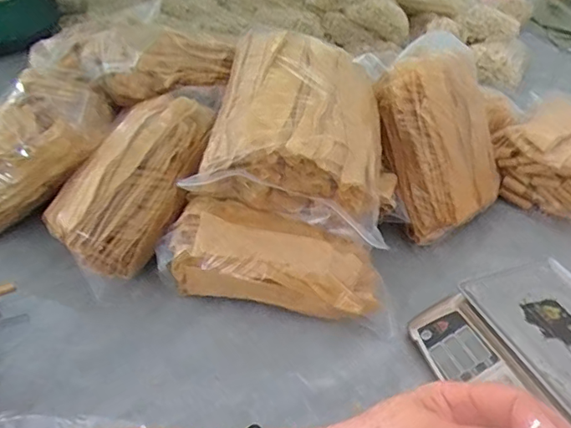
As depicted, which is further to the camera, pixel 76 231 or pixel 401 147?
pixel 401 147

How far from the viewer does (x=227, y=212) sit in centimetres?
108.5

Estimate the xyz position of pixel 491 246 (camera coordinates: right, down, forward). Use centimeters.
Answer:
(50.0, 7.8, 126.0)

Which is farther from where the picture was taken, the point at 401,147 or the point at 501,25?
the point at 501,25

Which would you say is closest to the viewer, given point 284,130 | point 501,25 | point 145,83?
point 284,130

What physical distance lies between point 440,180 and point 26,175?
917 mm

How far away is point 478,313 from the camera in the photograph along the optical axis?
0.975m

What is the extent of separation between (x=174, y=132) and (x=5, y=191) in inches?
16.38

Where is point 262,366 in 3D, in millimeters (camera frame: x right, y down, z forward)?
(-43, 289, 984)

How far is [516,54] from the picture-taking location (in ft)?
6.639

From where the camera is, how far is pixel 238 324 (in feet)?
3.406

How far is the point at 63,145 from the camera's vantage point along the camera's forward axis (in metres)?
1.103

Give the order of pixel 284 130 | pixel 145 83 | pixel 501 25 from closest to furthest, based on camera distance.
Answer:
pixel 284 130 → pixel 145 83 → pixel 501 25

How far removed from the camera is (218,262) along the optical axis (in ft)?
3.395

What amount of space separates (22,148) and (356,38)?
140.8 cm

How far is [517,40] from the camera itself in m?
2.103

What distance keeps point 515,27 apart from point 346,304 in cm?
162.9

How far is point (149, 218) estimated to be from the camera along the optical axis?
3.521 ft

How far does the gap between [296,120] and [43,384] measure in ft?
2.232

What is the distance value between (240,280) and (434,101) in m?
0.577

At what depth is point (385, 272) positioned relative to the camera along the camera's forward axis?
1.239 m

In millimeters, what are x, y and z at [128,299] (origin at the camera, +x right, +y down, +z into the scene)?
(-328, 179, 1085)

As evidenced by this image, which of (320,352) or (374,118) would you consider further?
(374,118)
